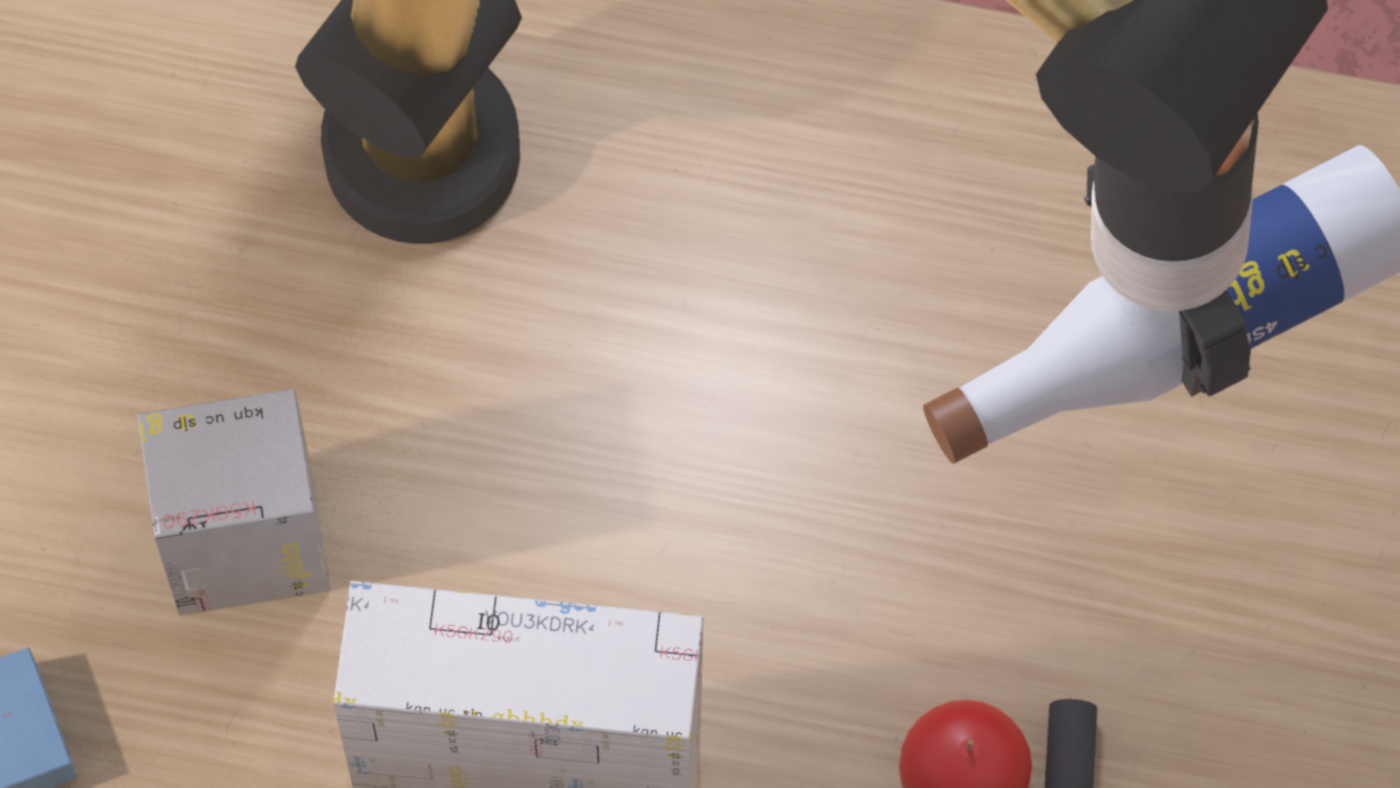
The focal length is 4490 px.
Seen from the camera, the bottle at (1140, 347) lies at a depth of 6.5 feet.
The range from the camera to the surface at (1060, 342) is 6.6 feet.
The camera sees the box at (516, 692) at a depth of 6.8 feet.
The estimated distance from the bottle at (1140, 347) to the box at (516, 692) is 1.1 feet.
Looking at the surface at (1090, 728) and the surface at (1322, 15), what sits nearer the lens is the surface at (1322, 15).
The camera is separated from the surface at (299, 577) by 7.6 feet.
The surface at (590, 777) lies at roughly 7.1 feet from the camera.
